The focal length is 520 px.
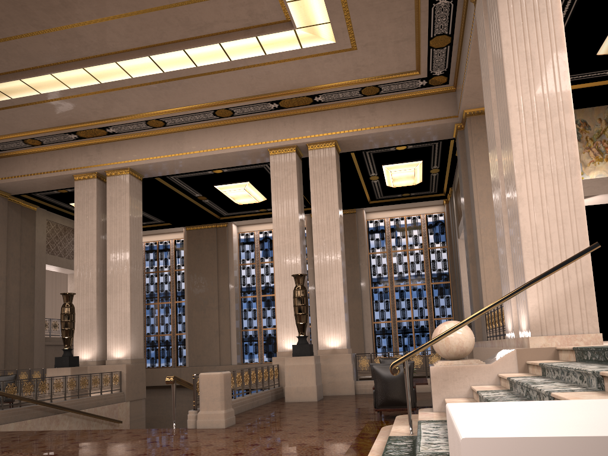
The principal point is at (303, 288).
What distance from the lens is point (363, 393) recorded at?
12337mm

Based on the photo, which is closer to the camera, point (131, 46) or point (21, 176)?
point (131, 46)

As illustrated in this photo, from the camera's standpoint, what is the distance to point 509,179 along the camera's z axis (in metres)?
6.35

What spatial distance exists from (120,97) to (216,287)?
9435mm

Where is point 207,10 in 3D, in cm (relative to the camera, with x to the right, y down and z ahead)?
(-180, -517, 973)

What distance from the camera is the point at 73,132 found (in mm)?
14102

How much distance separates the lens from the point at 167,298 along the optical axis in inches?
862

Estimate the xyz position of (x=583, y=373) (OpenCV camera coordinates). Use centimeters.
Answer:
(201, 62, 375)

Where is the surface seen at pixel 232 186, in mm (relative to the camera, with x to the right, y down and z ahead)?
(-2281, -3249, 16675)

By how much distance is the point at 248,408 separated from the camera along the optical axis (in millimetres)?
10028

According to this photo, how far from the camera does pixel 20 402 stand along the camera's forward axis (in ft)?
33.2

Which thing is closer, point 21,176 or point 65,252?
point 21,176

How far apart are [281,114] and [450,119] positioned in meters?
4.22

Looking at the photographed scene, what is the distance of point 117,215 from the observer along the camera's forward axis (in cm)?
1446

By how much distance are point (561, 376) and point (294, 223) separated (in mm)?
9551

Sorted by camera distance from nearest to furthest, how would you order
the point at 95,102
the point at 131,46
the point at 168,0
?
the point at 168,0 < the point at 131,46 < the point at 95,102

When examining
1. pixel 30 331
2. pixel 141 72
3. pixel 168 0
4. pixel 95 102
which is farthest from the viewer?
pixel 30 331

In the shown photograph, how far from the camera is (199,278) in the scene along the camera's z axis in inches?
826

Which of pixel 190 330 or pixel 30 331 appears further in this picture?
pixel 190 330

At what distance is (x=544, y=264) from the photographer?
19.2ft

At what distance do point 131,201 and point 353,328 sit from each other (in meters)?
9.10

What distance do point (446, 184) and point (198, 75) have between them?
31.2 ft

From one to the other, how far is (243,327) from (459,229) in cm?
926
